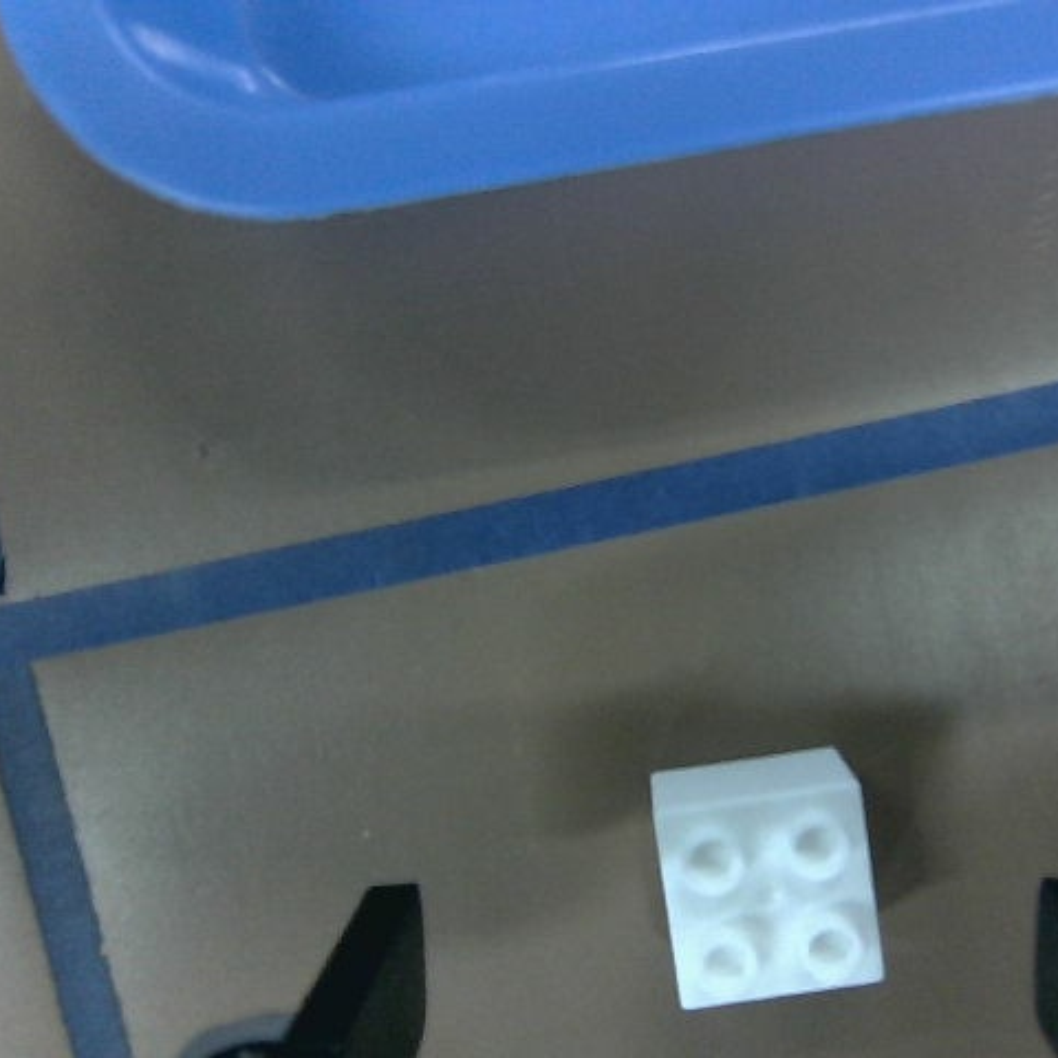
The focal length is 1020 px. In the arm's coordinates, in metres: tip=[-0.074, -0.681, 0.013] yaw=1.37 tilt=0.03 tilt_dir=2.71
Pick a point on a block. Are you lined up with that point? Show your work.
Block: pixel (765, 902)
Spot straight below the gripper: (735, 898)
Error right in the image ≈ 0.004 m
Error up in the image ≈ 0.002 m
Image right, in the arm's axes = (cos(yaw), sin(yaw)) = (cos(1.37), sin(1.37)) = (0.199, 0.980)
Image up, in the arm's axes = (-sin(yaw), cos(yaw)) = (-0.980, 0.199)
Move = error right × image right + error up × image up = 0.004 × (0.199, 0.980) + 0.002 × (-0.980, 0.199) = (-0.001, 0.004) m
Target = tip + move = (-0.074, -0.681) + (-0.001, 0.004) = (-0.075, -0.677) m
Length of the move = √((-0.001)² + 0.004²) = 0.004 m
Lined up (within 0.02 m)? 0.004 < 0.02, so yes
